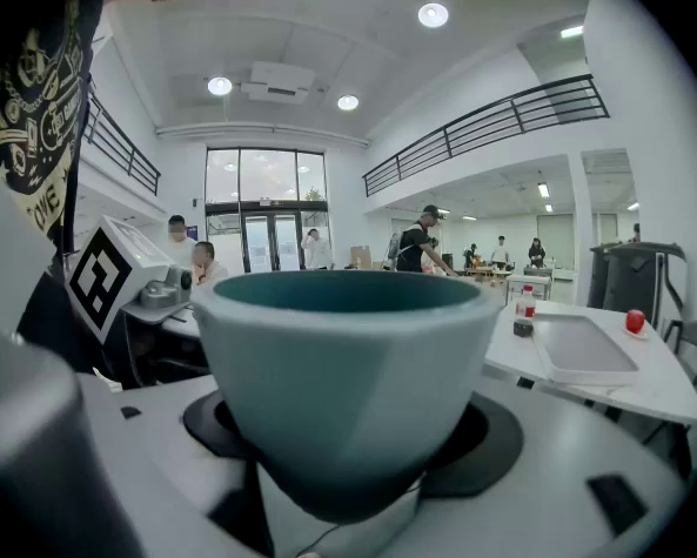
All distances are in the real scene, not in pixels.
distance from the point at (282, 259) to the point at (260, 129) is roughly 3.75 m
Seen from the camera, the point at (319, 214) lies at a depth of 5.30 m.
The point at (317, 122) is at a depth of 4.17 m.
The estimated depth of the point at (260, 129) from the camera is 3.73 m.
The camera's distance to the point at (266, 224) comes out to 4.60 m.
